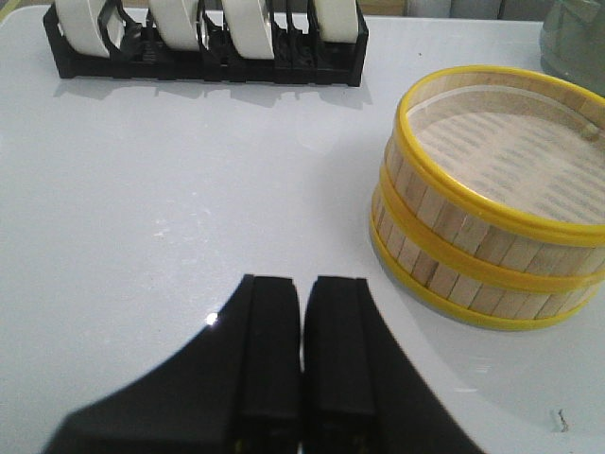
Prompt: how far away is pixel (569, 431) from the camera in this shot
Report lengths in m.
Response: about 0.343 metres

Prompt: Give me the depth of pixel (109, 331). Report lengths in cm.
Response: about 36.8 centimetres

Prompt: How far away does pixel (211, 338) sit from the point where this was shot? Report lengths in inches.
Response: about 3.4 inches

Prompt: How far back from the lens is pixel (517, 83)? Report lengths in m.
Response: about 0.458 metres

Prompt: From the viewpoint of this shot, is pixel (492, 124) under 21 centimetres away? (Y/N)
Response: N

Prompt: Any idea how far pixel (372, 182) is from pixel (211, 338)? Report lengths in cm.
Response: about 44.9 centimetres

